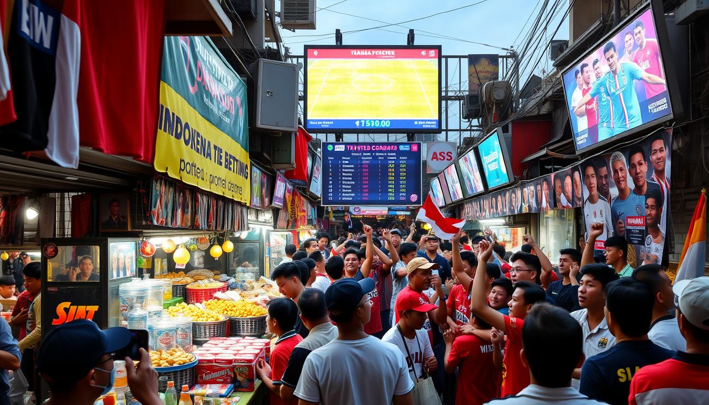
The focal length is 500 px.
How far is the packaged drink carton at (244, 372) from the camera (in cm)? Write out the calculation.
Edges: (245, 353), (242, 391)
Real size ≈ 37.8 cm
Size in the image = sqrt((245 - 242)^2 + (391 - 353)^2) = 38 px
Depth = focal length * real size / size in the image = 500 * 37.8 / 38 = 497.4 cm
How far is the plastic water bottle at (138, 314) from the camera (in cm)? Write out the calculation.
Edges: (137, 303), (138, 329)
Real size ≈ 28.2 cm
Size in the image = sqrt((138 - 137)^2 + (329 - 303)^2) = 26 px
Depth = focal length * real size / size in the image = 500 * 28.2 / 26 = 542.3 cm
